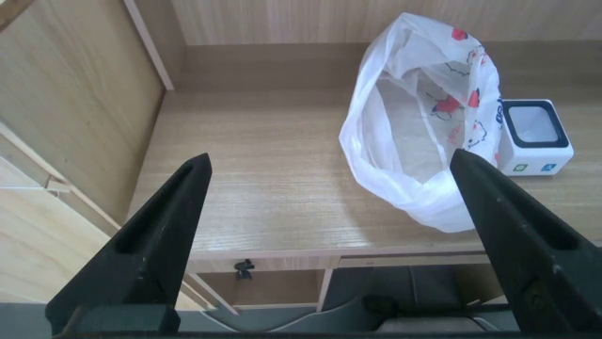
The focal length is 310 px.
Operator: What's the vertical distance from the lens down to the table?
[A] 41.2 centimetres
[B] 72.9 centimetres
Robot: A
